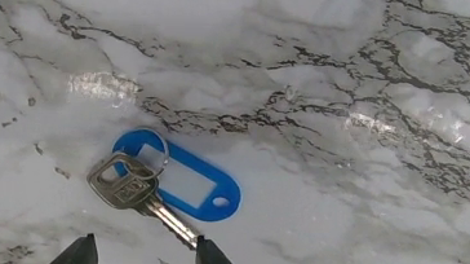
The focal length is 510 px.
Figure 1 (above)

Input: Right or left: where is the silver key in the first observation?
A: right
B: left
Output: B
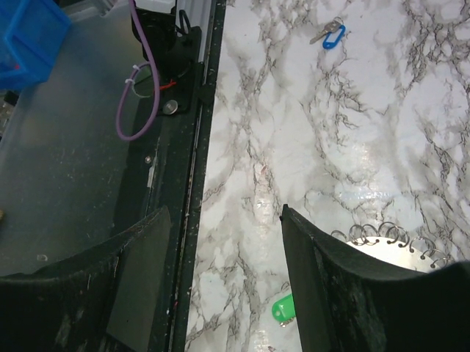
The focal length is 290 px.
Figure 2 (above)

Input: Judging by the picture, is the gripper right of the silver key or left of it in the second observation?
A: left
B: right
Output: A
